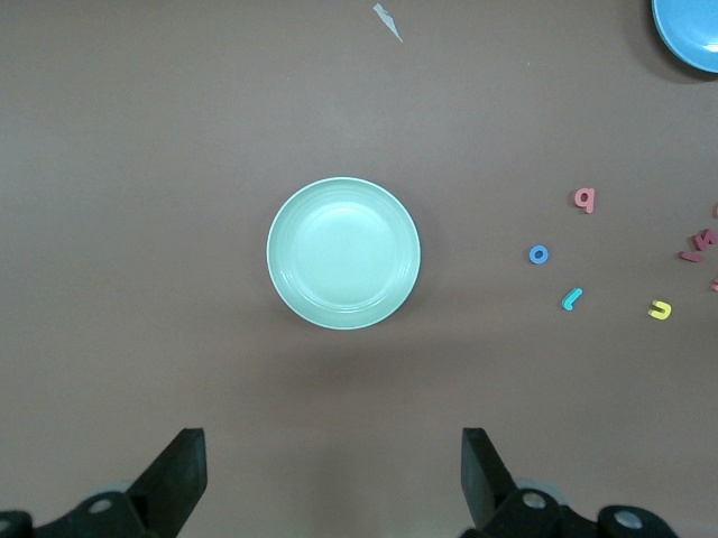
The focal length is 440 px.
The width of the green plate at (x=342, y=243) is 19.6 cm.
